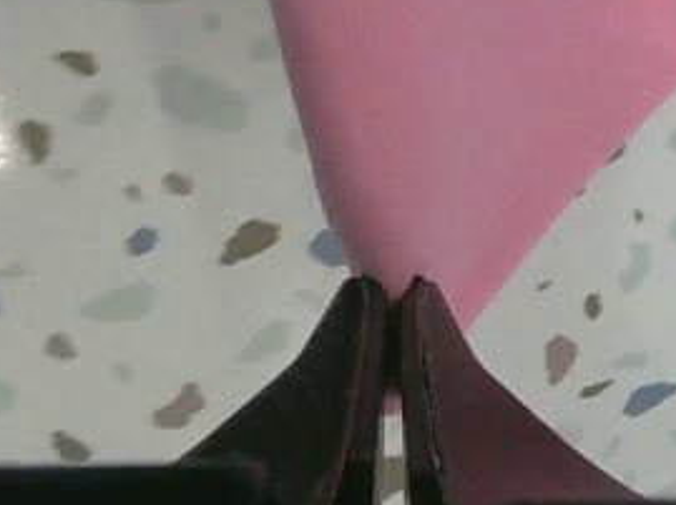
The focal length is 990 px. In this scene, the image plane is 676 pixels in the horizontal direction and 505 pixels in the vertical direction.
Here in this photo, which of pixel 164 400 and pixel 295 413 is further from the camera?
pixel 164 400

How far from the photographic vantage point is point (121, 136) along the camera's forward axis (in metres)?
0.273

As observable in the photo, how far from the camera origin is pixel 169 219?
28.8cm

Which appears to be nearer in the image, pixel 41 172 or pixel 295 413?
pixel 295 413

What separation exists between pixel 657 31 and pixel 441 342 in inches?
7.74

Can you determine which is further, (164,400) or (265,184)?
(164,400)

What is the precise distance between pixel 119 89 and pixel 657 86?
15.7 cm

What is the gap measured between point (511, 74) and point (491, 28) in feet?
0.050

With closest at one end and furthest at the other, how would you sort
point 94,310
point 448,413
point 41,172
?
1. point 448,413
2. point 41,172
3. point 94,310

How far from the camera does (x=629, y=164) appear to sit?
30.8cm

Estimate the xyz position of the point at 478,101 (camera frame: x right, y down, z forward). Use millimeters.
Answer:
(39, -42, 272)

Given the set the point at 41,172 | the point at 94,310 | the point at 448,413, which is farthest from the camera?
the point at 94,310

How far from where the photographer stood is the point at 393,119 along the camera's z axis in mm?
254

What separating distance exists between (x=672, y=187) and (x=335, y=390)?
243 mm

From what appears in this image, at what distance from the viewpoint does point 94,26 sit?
0.842ft

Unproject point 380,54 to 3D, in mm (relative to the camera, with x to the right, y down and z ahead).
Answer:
(11, -51, 251)

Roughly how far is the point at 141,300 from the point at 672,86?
0.173 metres

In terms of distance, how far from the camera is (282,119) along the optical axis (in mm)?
279

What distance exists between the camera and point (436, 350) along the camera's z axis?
0.371ft

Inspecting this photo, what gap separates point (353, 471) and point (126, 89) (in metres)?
0.203

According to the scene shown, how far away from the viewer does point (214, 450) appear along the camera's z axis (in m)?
0.087

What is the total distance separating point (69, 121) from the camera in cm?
26.8

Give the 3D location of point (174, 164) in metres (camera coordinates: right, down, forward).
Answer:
(-0.045, -0.025, 0.280)
